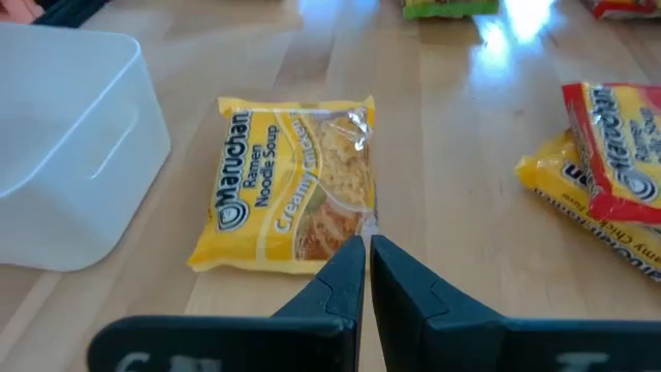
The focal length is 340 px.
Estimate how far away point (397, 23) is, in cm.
40.8
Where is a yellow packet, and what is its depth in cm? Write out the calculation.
Pixel: (294, 186)
Opposite edges: (215, 182), (374, 186)
Apparent size = √((374 - 215)² + (186 - 182)²) = 159 px
Real size ≈ 10.3 cm
Distance from the camera = focal length · real size / apparent size = 340 · 10.3 / 159 = 22.0 cm
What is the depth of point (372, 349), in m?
0.186
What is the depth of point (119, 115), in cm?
19.9
